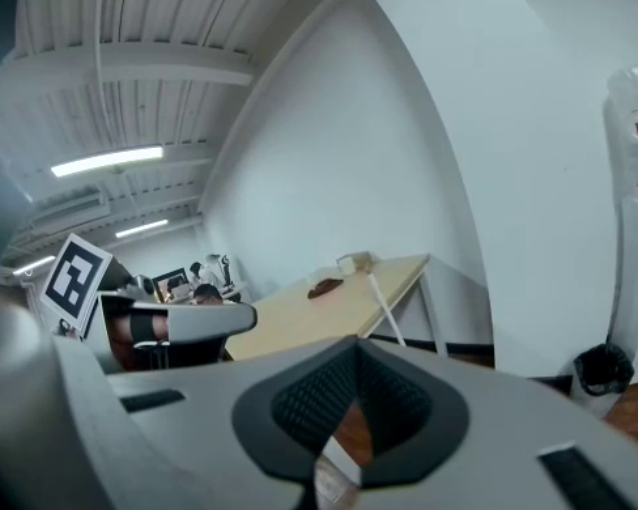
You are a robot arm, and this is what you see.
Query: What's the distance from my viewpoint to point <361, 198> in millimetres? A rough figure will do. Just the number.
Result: 1251
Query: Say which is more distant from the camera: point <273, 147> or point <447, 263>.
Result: point <273, 147>
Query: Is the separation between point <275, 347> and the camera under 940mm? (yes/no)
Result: yes
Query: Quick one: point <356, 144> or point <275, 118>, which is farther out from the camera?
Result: point <275, 118>
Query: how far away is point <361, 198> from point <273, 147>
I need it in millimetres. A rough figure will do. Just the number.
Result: 1138
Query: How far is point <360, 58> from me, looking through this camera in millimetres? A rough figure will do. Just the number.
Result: 878
